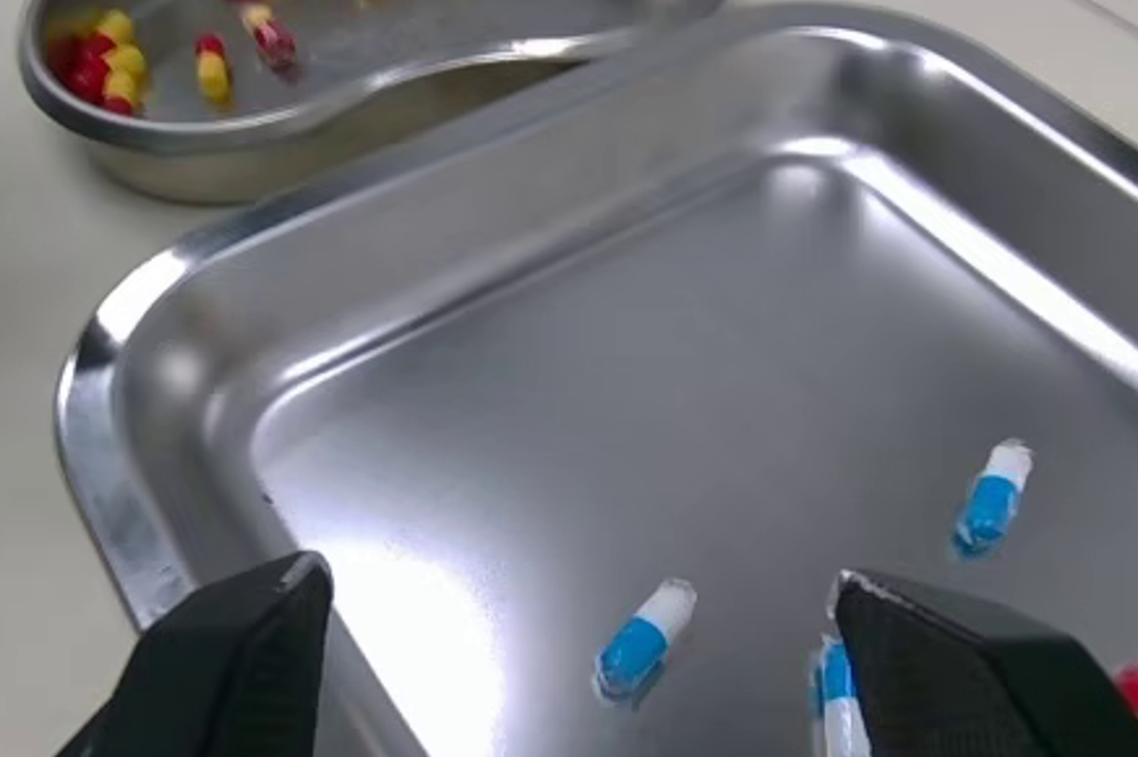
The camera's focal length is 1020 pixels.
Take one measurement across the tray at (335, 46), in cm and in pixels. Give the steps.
Actual size ≈ 14.7 cm
Opposite edges: (22, 46), (627, 46)
Apparent size = 627 - 22 = 605 px
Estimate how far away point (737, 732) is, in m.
0.174
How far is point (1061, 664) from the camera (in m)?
0.073
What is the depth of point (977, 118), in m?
0.229
